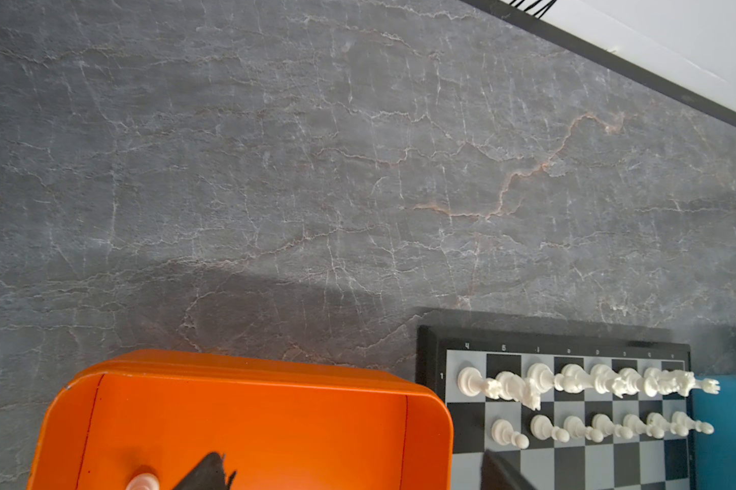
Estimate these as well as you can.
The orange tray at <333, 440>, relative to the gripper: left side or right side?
left
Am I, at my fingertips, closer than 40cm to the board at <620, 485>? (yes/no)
yes
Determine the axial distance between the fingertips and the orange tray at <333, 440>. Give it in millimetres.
~87mm
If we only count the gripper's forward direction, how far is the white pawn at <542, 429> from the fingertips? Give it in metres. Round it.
~0.11m
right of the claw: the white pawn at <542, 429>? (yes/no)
yes
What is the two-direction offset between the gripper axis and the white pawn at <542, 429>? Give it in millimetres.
138mm right, then 117mm down
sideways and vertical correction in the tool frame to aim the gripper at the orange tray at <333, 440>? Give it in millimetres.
12mm left, then 97mm down
